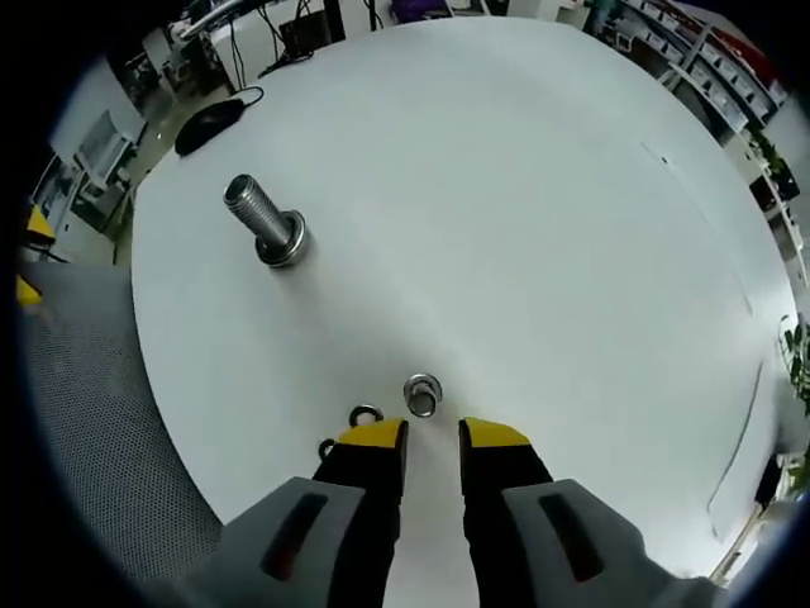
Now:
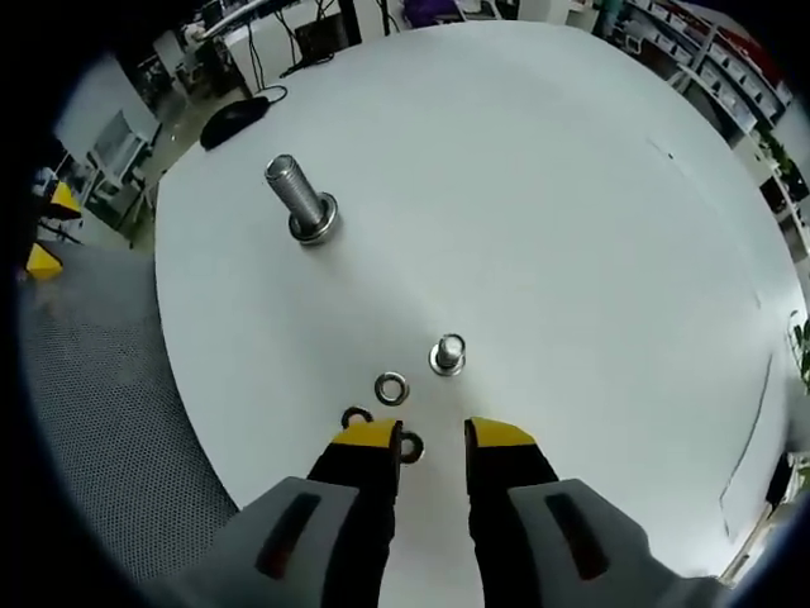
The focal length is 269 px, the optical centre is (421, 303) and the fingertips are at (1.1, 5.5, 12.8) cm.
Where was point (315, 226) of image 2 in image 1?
[284, 247]
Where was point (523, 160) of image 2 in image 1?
[512, 164]
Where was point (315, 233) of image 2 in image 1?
[284, 255]
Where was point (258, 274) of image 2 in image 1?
[230, 297]
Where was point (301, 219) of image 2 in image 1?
[268, 241]
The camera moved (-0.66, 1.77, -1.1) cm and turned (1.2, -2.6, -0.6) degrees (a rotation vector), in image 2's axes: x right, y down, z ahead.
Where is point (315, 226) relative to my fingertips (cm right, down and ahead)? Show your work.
Same point in image 1: (284, 247)
Lens distortion: large, but it has little effect on this depth
Corrected for the turn = (284, 247) rotated by (-1.2, 2.6, 0.6) degrees = (300, 253)
Disparity in y = 253 - 226 = 27 px
Pixels from centre = 253 - 303 = -50 px
Depth = (focal length × move down - pixels from centre × move ahead) / disparity = (269 × 1.77 - (-50) × (-1.1)) / 27 = (476.13 - 55) / 27 = 421.13 / 27 = 15.6 cm
Right of the camera ≈ -6.7 cm
Down from the camera ≈ -4.9 cm
Offset = (right, down, depth) - fingertips = (-6.7, -4.9, 15.6) - (1.1, 5.5, 12.8) = (-7.8, -10.4, 2.8) cm
Is that point where the fingertips would close? no
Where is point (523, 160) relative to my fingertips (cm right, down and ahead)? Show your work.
Same point in image 1: (512, 164)
Lens distortion: too large to triangulate
Estimated depth ≈ 18.4 cm
Right of the camera ≈ 8.2 cm
Down from the camera ≈ -11.6 cm
Offset = (right, down, depth) - fingertips = (8.2, -11.6, 18.4) - (1.1, 5.5, 12.8) = (7.1, -17.1, 5.6) cm
Is that point where the fingertips would close? no
